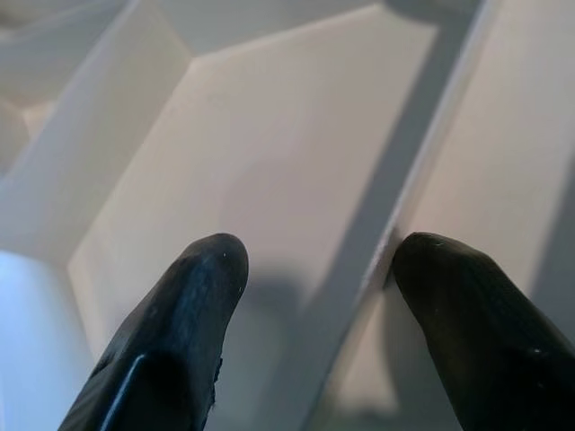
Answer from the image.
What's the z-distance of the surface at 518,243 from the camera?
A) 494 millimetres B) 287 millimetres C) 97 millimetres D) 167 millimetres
C)
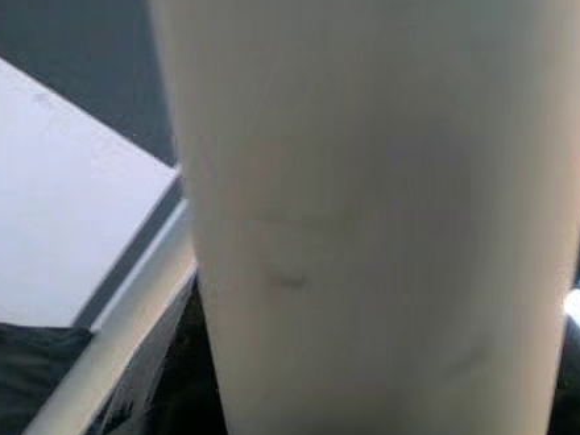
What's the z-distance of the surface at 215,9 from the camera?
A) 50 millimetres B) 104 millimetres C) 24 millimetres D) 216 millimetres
A)
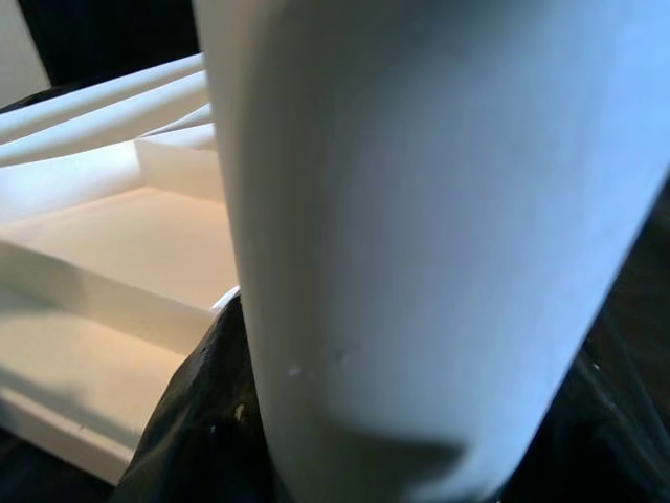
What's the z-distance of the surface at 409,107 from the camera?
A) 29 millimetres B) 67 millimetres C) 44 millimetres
C)
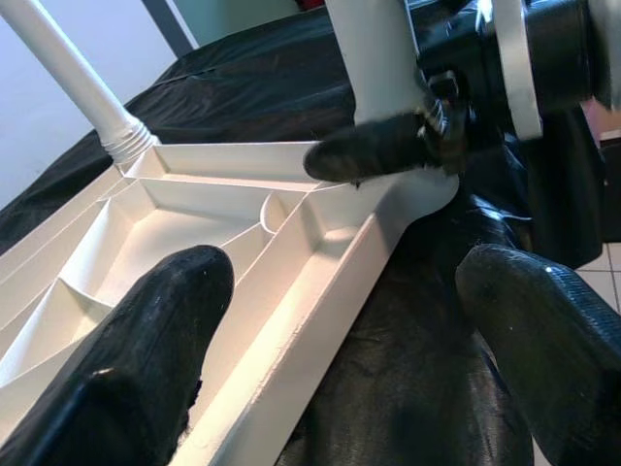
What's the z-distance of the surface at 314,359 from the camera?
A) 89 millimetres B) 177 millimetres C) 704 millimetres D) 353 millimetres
B)
